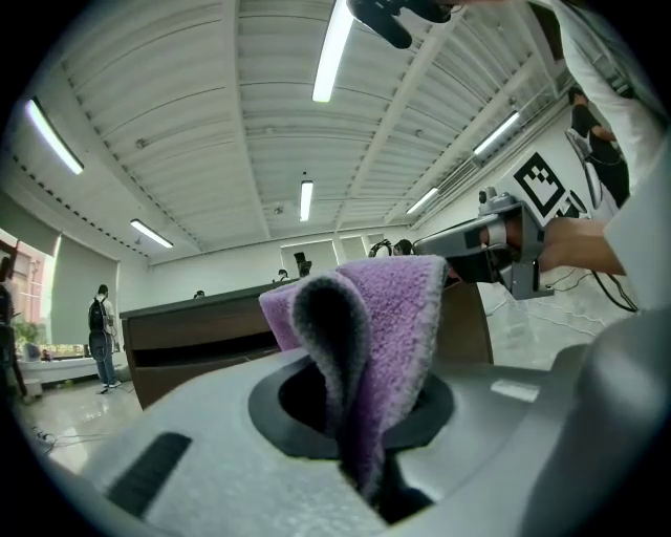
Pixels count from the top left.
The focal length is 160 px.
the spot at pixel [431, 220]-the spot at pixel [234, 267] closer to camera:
spot at pixel [234, 267]
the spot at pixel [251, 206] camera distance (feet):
9
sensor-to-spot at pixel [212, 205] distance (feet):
8
